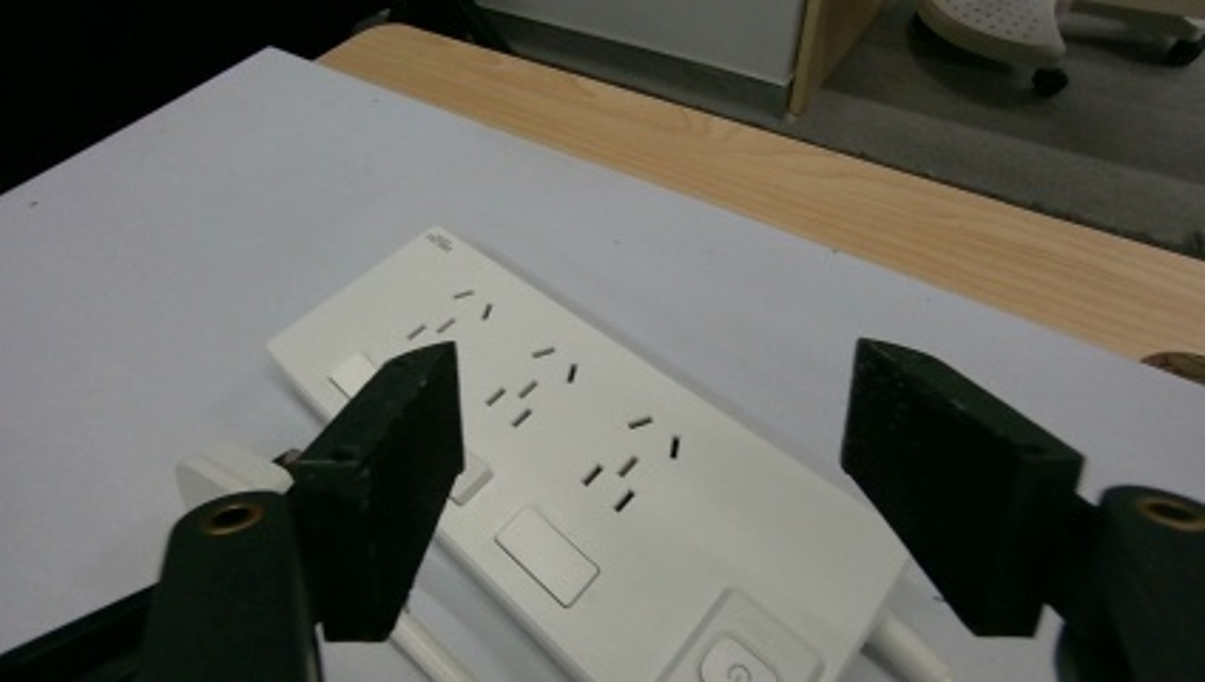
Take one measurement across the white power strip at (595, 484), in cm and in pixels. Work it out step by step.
Actual span ≈ 8.6 cm
Opposite edges: (512, 612), (666, 378)
Apparent span = sqrt((666 - 512)^2 + (612 - 378)^2) = 280 px
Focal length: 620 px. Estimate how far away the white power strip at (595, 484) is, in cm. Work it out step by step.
Distance from the camera = focal length * actual span / apparent span = 620 * 8.6 / 280 = 19.0 cm
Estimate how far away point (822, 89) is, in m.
1.446
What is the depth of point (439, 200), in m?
0.312
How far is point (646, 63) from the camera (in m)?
1.480
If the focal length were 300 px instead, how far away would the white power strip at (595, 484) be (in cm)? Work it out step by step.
Distance from the camera = focal length * actual span / apparent span = 300 * 8.6 / 280 = 9.2 cm
